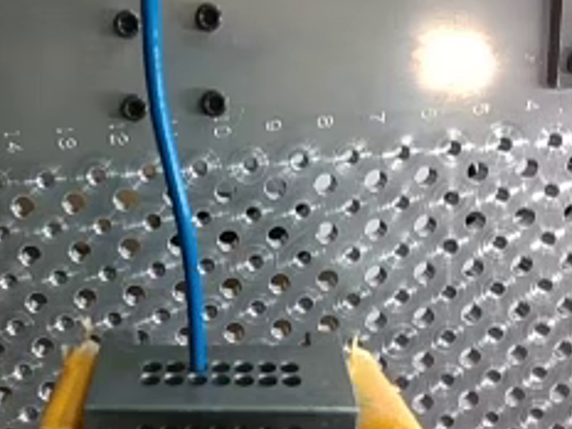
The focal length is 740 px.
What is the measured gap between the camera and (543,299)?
1.061ft

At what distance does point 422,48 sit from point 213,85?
80 mm

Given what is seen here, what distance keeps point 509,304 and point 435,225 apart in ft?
0.159

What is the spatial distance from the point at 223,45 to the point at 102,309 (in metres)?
0.115

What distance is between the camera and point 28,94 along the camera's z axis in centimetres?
27.5

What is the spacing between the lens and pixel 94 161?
0.931 feet

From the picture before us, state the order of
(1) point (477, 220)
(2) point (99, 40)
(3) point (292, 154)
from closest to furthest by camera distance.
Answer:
(2) point (99, 40) → (3) point (292, 154) → (1) point (477, 220)

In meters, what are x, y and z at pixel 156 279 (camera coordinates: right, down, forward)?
(-0.053, 0.026, 0.298)

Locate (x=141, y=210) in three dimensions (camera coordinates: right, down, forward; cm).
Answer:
(-5.7, -0.2, 29.1)

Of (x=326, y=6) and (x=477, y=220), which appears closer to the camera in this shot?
(x=326, y=6)

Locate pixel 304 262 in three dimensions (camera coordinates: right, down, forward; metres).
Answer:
(0.008, 0.020, 0.308)

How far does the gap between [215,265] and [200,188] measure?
0.032 metres

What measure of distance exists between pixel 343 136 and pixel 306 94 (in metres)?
0.022

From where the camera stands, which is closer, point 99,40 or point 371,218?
point 99,40

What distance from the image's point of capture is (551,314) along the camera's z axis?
325 millimetres

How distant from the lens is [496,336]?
1.071 feet

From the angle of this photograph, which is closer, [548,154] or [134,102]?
[134,102]

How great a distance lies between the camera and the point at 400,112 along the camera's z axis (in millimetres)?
297

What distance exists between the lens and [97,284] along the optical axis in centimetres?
29.5

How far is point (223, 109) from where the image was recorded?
283 millimetres

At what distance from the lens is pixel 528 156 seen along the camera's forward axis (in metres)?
0.308

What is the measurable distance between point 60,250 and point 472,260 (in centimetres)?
17.0

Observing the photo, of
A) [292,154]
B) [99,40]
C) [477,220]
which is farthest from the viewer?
[477,220]
